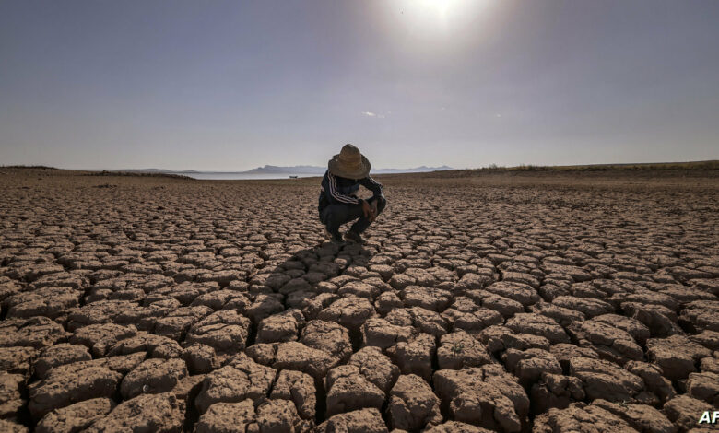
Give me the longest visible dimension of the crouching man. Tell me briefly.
Roughly 0.93 m.

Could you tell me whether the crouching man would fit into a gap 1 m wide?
yep

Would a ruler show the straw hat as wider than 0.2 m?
yep

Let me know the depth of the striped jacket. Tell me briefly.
3.56 m, roughly.

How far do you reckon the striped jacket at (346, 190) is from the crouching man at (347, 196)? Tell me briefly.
~0.10 m

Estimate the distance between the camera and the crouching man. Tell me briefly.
Close to 3.48 m.

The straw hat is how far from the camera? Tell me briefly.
Roughly 3.37 m.

